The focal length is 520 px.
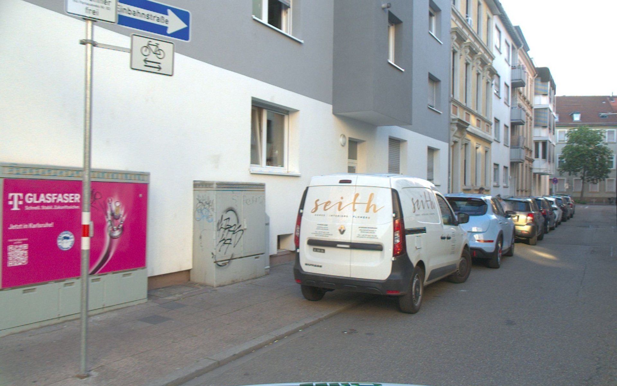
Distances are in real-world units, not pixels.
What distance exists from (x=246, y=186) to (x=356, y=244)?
2.72 metres

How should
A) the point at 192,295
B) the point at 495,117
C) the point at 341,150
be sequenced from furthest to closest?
1. the point at 495,117
2. the point at 341,150
3. the point at 192,295

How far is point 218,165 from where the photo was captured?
8.70 metres

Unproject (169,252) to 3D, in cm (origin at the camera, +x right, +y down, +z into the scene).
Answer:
(-215, 90, 774)

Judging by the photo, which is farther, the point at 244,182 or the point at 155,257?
the point at 244,182

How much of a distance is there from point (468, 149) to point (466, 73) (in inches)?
185

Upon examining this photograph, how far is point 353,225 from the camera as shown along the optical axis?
674 centimetres

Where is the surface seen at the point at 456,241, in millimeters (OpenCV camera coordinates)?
(2348, 806, 8547)

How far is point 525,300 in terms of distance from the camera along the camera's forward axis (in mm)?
7657

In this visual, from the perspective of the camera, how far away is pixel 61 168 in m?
5.67

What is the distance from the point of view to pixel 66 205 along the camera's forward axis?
18.8 ft

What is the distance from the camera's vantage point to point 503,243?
11.7 metres

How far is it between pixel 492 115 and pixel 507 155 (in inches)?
247

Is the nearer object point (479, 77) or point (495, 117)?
point (479, 77)

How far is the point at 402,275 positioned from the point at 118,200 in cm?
362

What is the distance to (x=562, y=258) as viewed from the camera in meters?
12.9

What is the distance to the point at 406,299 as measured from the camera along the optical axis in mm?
6725

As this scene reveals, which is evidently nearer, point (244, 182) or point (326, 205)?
point (326, 205)

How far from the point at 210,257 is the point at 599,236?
1733 cm

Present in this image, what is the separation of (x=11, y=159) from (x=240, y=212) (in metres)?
3.62

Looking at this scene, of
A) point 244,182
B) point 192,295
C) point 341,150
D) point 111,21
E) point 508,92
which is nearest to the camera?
point 111,21

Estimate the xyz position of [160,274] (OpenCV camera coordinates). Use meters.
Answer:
(-2.24, 1.18, 7.60)

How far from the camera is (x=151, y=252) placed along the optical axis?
7227 millimetres
